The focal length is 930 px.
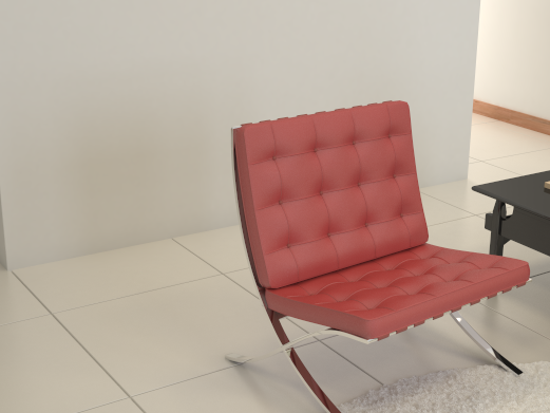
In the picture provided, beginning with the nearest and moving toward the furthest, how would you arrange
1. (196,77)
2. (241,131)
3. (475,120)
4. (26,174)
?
(241,131), (26,174), (196,77), (475,120)

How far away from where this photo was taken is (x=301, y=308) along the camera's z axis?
2.74m

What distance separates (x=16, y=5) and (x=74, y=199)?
805 millimetres

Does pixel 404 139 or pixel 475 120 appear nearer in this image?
pixel 404 139

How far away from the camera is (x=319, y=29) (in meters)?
4.31

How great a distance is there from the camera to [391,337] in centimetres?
329

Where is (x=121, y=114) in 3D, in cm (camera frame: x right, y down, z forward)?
(-62, -38, 393)

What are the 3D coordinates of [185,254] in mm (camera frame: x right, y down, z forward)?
(-378, 202, 4039)

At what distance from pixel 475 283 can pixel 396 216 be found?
50cm

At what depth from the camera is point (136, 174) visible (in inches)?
159

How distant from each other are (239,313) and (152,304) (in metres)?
0.33

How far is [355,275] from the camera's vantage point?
2995 millimetres

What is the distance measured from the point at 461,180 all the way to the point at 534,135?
1209mm

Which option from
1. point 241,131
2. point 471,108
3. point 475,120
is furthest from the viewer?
point 475,120

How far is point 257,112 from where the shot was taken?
14.0 ft

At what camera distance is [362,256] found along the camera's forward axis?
3056 millimetres

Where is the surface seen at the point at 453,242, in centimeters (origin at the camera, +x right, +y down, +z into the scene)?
(81, 16, 417)

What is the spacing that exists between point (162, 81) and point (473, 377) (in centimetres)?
184

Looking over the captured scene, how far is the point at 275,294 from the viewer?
2.85 metres

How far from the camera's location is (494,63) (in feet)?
20.9

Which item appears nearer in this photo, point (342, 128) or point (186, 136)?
point (342, 128)

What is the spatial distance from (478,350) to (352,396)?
1.81 feet

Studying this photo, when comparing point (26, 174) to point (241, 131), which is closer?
point (241, 131)
